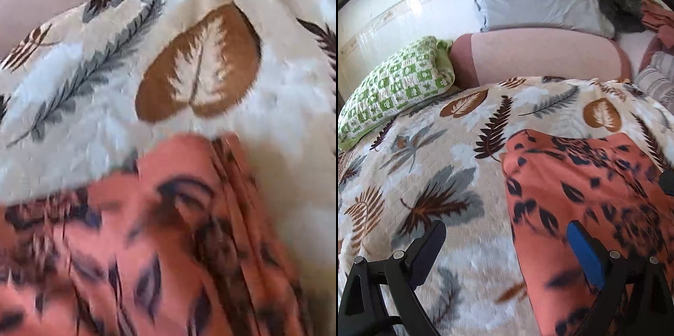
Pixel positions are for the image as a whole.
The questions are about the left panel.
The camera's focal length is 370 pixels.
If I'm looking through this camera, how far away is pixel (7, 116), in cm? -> Roughly 41 cm from the viewpoint.
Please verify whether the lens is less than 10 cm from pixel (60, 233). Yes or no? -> no
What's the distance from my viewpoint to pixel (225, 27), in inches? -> 14 in or so.
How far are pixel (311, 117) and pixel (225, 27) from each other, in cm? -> Close to 15 cm.
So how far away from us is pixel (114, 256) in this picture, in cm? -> Roughly 17 cm from the viewpoint.
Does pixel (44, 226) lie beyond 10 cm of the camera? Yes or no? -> yes
